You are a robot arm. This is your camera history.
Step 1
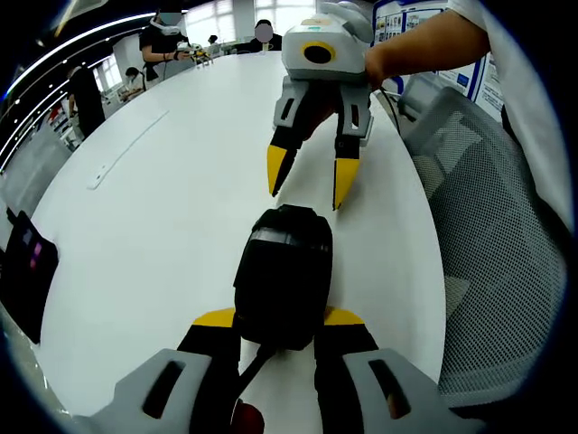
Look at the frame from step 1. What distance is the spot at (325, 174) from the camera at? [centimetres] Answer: 23.8
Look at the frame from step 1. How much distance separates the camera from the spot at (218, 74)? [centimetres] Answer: 65.0
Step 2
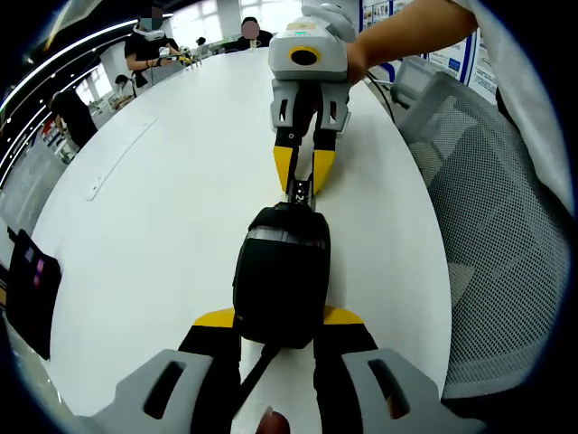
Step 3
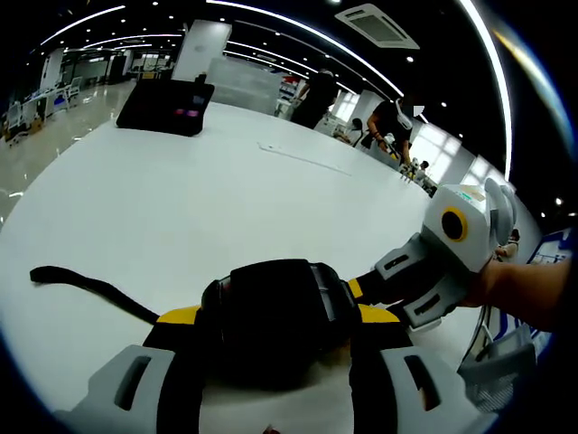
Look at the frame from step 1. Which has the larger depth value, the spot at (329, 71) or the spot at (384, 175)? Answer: spot at (384, 175)
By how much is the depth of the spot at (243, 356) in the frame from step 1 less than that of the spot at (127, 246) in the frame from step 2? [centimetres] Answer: 6.2
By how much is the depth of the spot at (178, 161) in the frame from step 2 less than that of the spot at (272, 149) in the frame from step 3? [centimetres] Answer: 21.4
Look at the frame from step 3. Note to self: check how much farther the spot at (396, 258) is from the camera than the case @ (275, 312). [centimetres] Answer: 8.1
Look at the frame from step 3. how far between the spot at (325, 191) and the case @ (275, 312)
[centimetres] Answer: 35.0
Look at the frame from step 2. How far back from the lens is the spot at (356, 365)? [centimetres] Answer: 5.2
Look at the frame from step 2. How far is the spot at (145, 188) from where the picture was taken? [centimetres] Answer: 24.0
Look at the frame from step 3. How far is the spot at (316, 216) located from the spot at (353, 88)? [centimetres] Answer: 709.1
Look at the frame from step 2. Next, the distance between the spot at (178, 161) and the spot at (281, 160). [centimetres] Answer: 18.3
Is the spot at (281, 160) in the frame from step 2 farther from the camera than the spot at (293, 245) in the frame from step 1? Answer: yes
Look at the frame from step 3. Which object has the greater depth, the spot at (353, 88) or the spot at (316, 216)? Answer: spot at (353, 88)
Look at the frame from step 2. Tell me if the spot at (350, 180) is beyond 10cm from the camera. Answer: yes
